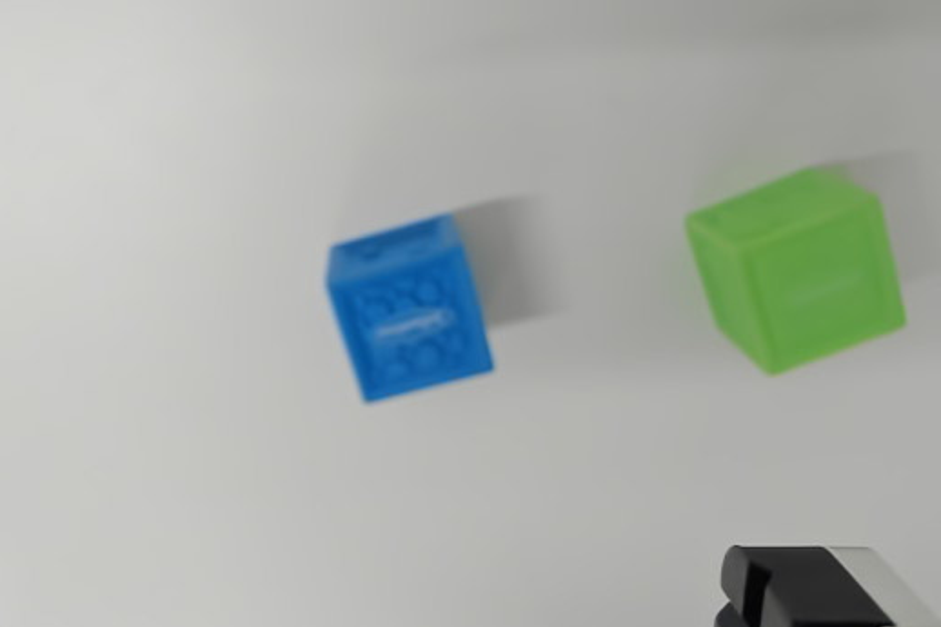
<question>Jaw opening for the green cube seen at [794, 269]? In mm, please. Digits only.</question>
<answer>73</answer>
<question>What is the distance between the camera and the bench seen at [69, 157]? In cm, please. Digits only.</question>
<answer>38.1</answer>
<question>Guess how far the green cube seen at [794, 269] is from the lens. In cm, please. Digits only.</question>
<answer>33.9</answer>
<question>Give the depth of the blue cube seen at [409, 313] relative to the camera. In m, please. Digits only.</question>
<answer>0.350</answer>
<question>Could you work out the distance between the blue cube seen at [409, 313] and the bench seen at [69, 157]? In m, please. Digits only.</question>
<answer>0.157</answer>
